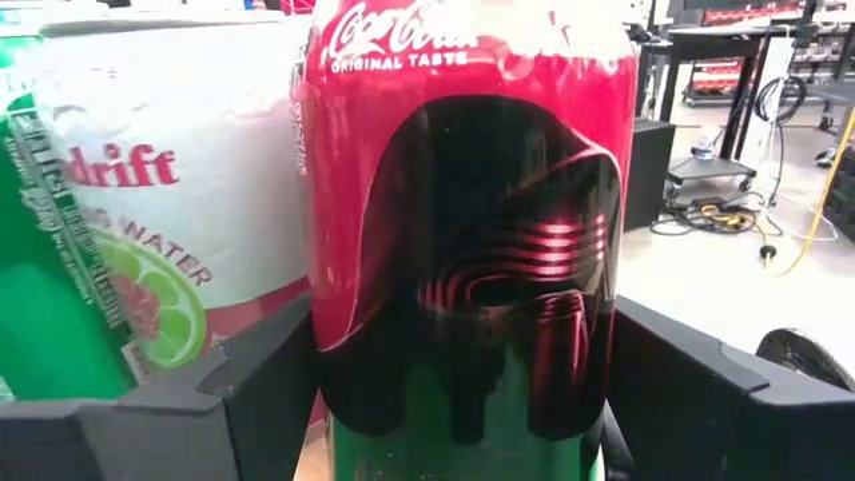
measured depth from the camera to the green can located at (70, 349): 12.7 cm
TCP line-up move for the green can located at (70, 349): 11.5 cm left, 2.0 cm down
